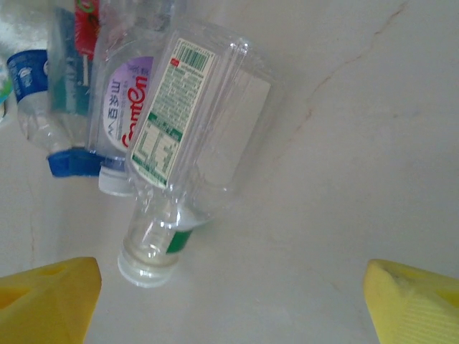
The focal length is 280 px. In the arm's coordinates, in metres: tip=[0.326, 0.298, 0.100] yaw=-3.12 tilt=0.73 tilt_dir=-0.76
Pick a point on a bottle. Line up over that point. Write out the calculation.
Bottle: at (190, 154)
Spot straight below the gripper: (309, 232)
Error right in the picture ≈ -0.044 m
Error up in the picture ≈ 0.044 m
Picture right, in the arm's axes = (cos(yaw), sin(yaw)) = (cos(-3.12), sin(-3.12)) = (-1.000, -0.022)
Picture up, in the arm's axes = (-sin(yaw), cos(yaw)) = (0.022, -1.000)
Move = error right · picture right + error up · picture up = -0.044 · (-1.000, -0.022) + 0.044 · (0.022, -1.000) = (0.045, -0.043) m
New position = tip + move = (0.326, 0.298) + (0.045, -0.043) = (0.371, 0.255) m
Distance to move = √(0.045² + (-0.043)²) = 0.062 m
Already lined up (within 0.02 m)? 0.062 ≥ 0.02, so no
